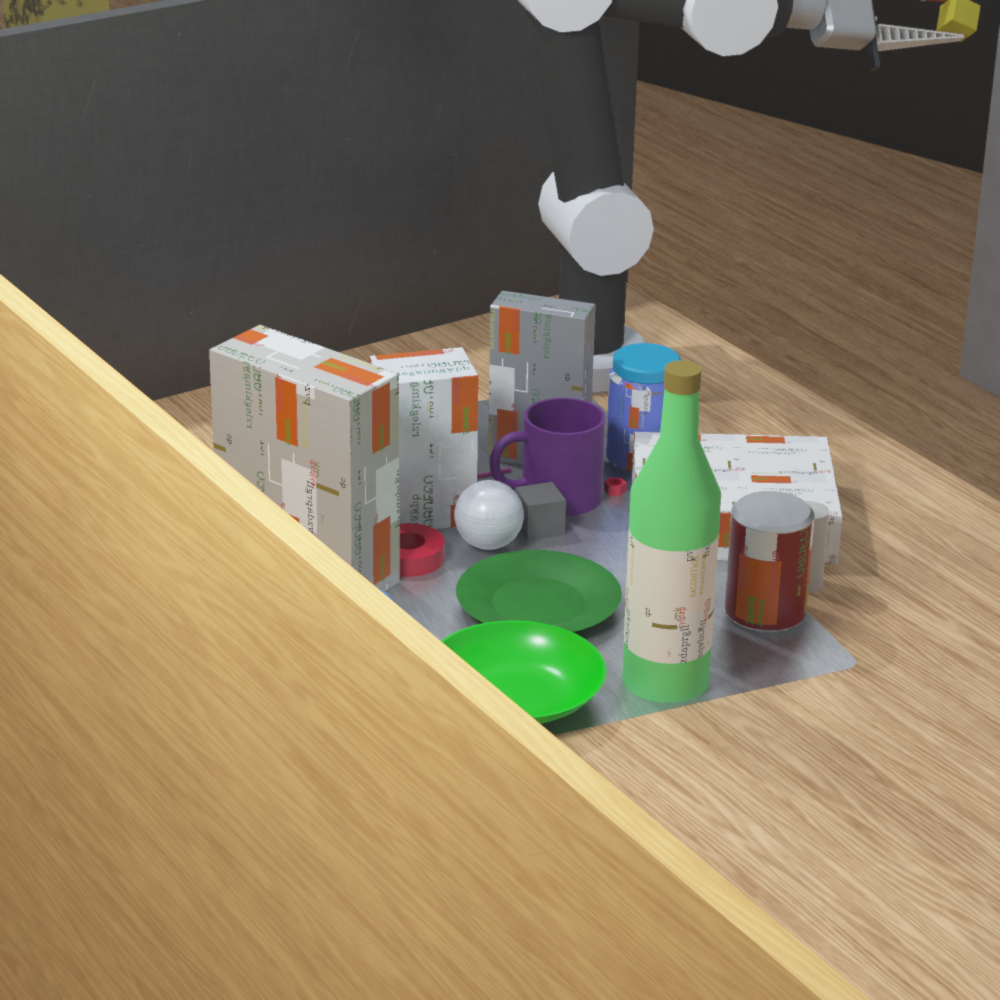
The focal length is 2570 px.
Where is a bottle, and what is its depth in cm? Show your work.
Location: (672, 554)
Edges: (629, 529), (718, 533)
Apparent span = sqrt((718 - 629)^2 + (533 - 529)^2) = 89 px
Physical span: about 7.4 cm
Distance = focal length * physical span / apparent span = 2570 * 7.4 / 89 = 213.7 cm
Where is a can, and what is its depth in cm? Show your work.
Location: (769, 561)
Edges: (763, 632), (774, 491)
Apparent span = sqrt((774 - 763)^2 + (632 - 491)^2) = 141 px
Physical span: about 12.8 cm
Distance = focal length * physical span / apparent span = 2570 * 12.8 / 141 = 233.3 cm
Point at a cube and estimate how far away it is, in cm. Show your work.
Location: (542, 511)
Edges: (538, 484), (546, 537)
Apparent span = sqrt((546 - 538)^2 + (537 - 484)^2) = 54 px
Physical span: about 5.1 cm
Distance = focal length * physical span / apparent span = 2570 * 5.1 / 54 = 242.7 cm
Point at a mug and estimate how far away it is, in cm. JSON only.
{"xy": [560, 451], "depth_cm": 246.5}
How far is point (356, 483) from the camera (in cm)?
227.7
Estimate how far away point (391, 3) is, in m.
2.665
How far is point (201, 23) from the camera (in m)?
2.549
